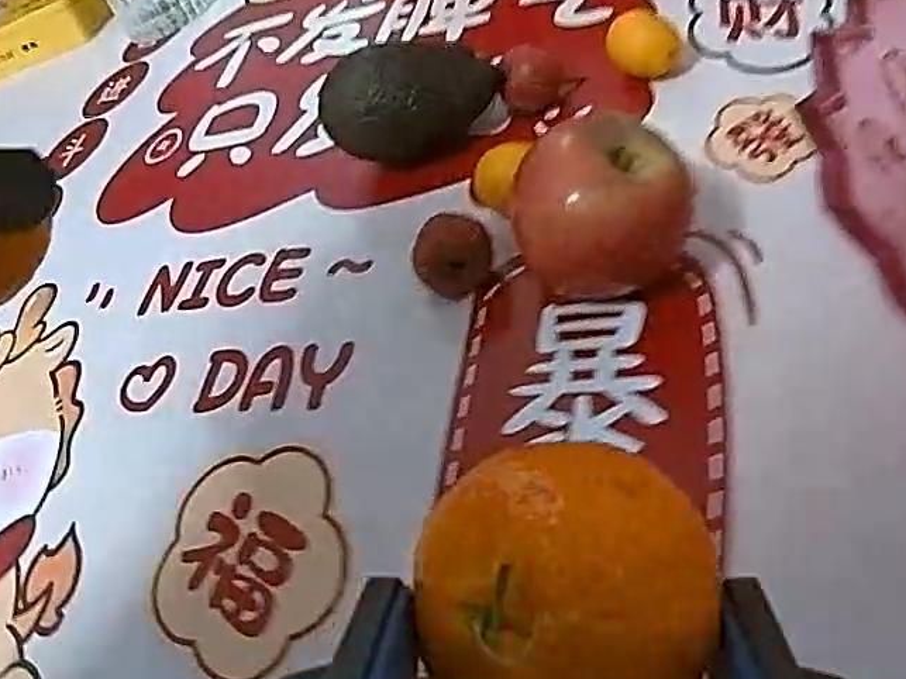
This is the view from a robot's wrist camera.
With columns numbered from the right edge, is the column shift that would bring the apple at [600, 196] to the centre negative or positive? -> Positive
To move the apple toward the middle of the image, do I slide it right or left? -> Left
